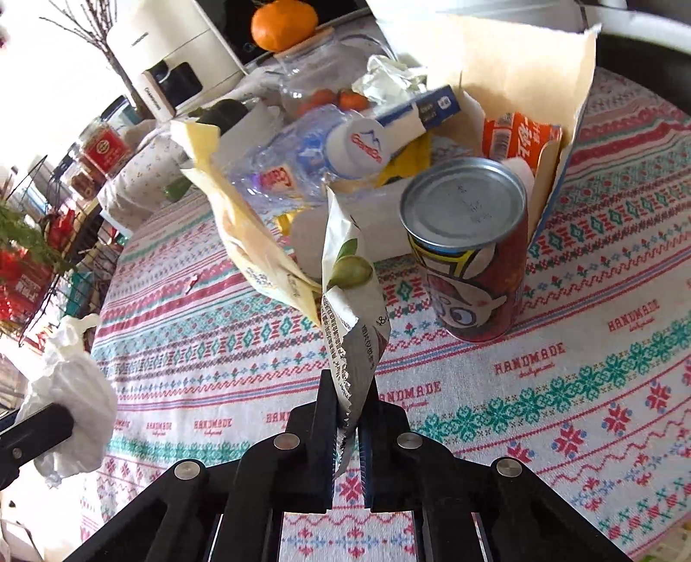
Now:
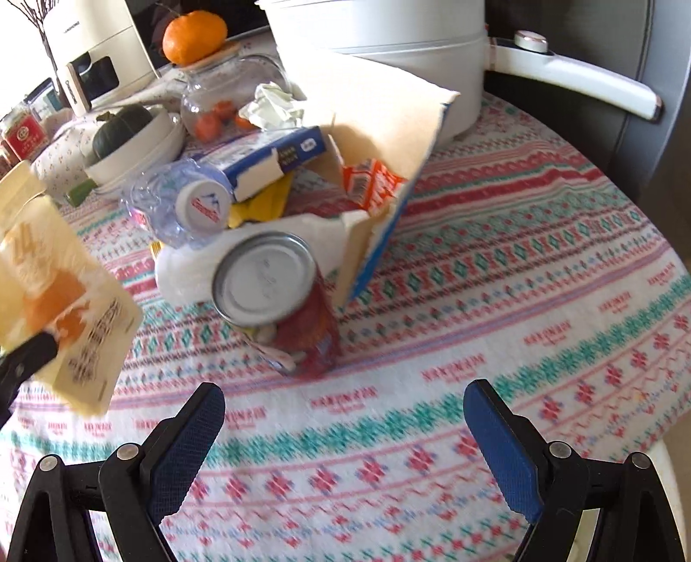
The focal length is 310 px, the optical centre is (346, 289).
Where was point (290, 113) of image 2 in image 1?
[409, 80]
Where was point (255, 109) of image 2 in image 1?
[371, 80]
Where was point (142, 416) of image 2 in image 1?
[274, 407]
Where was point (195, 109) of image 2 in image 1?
[298, 95]
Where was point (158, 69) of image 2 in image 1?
[245, 66]
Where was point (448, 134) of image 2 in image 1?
hidden
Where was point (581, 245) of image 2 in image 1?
out of view
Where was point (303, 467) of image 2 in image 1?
[491, 445]
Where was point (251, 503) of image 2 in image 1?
hidden
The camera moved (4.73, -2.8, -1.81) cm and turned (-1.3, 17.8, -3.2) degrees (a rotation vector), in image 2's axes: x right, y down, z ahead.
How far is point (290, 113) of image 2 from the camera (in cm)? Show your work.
In image 1: (409, 80)
Lens distortion: too large to triangulate
Depth by eye ≈ 25.0 cm
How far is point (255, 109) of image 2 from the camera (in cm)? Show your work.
In image 1: (371, 80)
Lens distortion: too large to triangulate
Depth by eye ≈ 25.6 cm
